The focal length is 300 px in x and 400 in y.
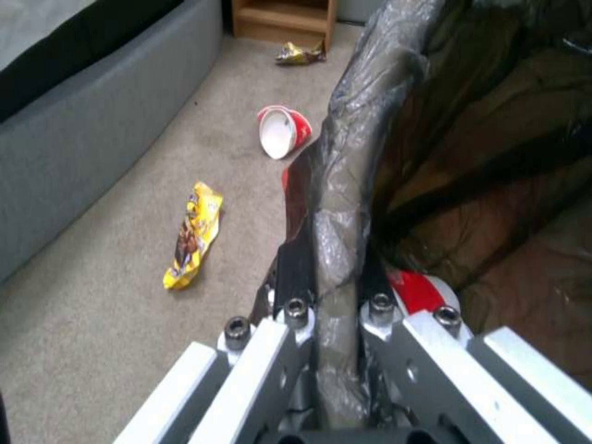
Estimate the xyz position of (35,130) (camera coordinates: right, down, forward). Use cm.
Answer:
(-42.9, -11.5, 49.8)

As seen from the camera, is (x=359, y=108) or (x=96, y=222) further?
(x=96, y=222)

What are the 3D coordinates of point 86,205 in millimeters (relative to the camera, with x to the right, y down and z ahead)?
(-439, -28, 634)

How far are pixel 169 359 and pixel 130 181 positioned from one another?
1.232 ft

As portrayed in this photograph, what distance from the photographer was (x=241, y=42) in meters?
1.232

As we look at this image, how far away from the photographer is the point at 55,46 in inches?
20.02

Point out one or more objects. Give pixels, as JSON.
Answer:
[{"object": "trash bin", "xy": [493, 153]}]

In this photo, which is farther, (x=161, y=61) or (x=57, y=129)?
(x=161, y=61)

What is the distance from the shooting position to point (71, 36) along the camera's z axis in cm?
53.2

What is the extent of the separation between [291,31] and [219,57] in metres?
0.308

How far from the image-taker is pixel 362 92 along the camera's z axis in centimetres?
11.2

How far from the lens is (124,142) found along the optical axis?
0.691m

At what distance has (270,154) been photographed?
2.556ft

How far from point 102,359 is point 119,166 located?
1.173 ft

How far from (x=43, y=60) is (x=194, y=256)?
0.344 m

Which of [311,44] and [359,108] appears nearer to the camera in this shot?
[359,108]

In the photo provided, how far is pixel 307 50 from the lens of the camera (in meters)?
1.138

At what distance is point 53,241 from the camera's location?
1.923 feet
